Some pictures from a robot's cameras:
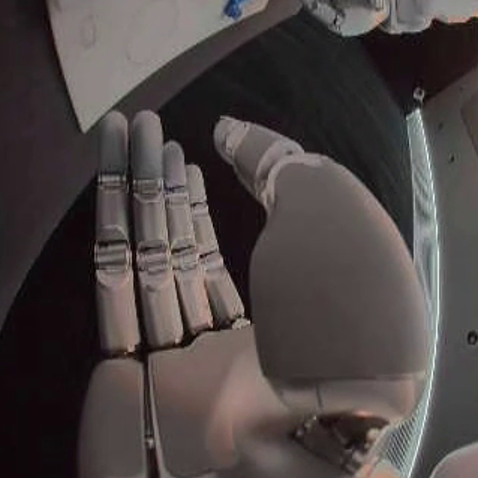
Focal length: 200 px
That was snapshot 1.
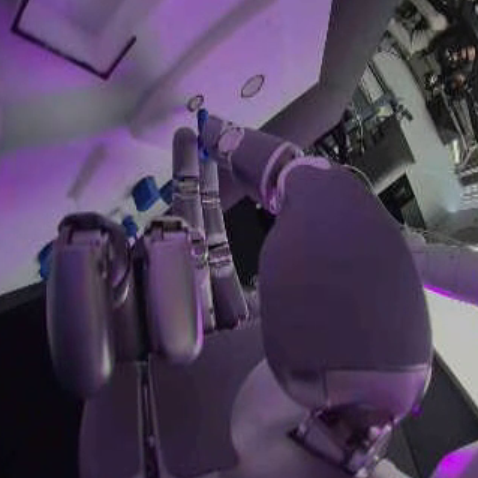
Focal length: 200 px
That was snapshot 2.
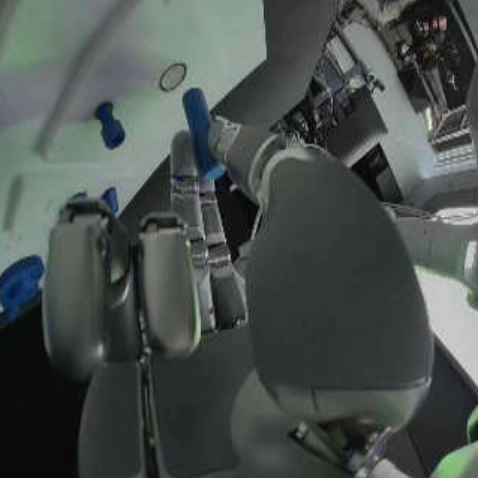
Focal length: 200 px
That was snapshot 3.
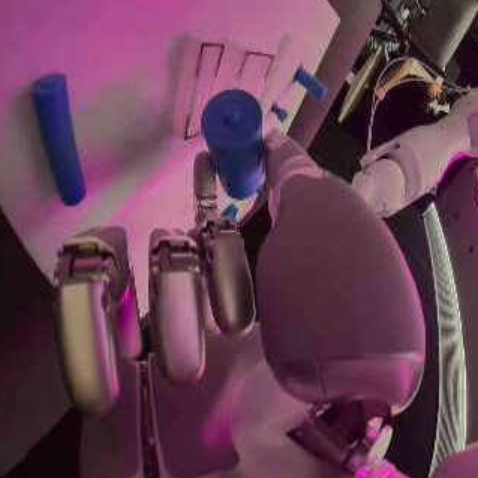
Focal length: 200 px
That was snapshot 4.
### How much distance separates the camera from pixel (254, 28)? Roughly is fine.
5 inches

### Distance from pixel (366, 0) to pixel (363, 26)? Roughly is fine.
4 inches

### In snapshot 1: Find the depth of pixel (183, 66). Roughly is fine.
10 inches

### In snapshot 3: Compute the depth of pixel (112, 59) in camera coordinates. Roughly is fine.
3 inches

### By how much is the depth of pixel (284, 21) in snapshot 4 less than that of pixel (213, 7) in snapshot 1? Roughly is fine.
2 inches

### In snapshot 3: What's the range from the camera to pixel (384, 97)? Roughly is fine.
80 inches

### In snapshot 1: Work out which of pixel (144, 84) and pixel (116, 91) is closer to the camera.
pixel (116, 91)

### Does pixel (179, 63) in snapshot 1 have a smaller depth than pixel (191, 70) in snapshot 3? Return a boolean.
false

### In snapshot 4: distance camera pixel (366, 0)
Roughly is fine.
9 inches

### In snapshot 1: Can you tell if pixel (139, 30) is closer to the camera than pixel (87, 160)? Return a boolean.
true

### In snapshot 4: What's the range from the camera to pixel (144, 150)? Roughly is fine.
5 inches

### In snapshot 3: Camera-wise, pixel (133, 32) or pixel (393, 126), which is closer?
pixel (133, 32)

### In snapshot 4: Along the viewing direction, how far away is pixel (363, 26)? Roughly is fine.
12 inches

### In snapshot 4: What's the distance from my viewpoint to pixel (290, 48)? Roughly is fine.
7 inches

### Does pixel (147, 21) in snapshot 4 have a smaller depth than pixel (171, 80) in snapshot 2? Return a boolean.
true

